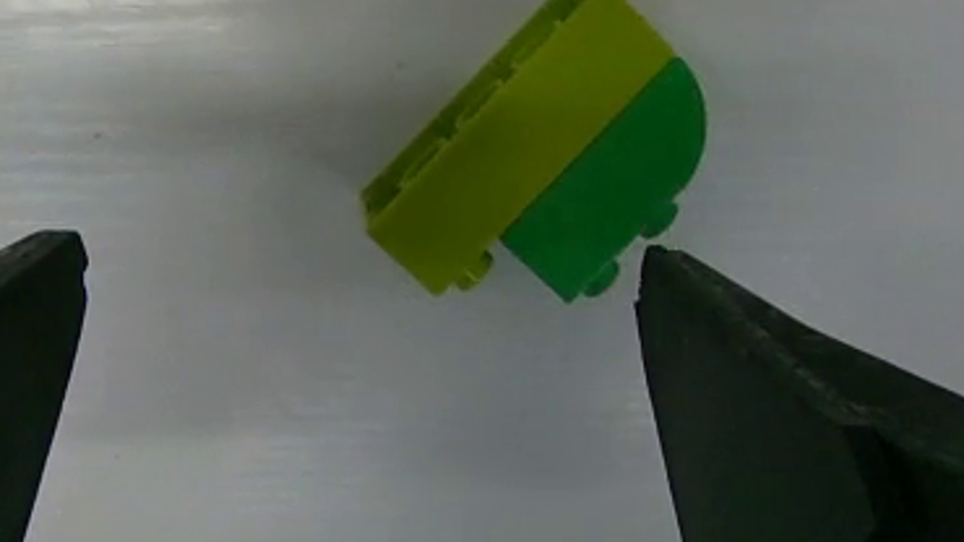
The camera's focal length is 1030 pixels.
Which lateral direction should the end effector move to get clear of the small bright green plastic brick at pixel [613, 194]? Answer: left
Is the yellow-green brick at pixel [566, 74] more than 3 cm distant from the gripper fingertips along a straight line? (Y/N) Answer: Y
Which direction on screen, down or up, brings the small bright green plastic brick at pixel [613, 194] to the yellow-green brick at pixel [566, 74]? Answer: up
